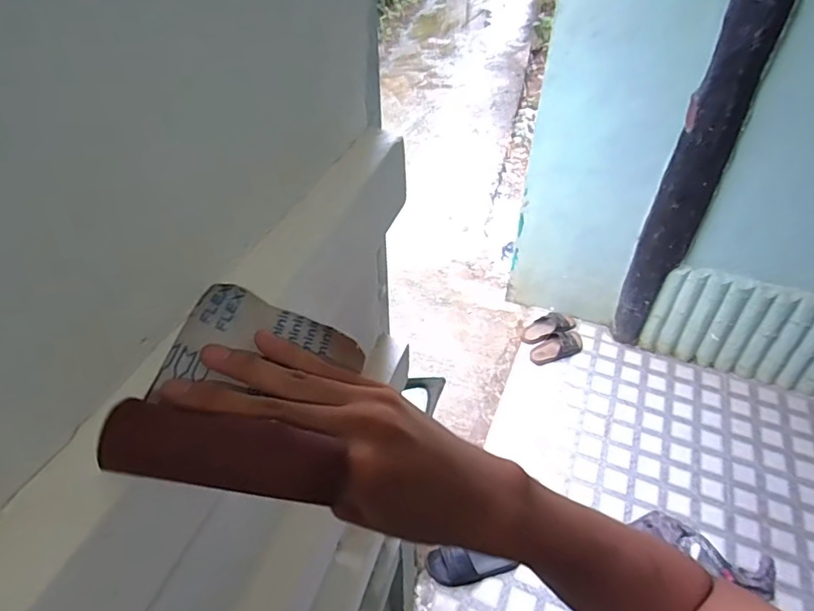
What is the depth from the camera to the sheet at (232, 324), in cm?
25.0
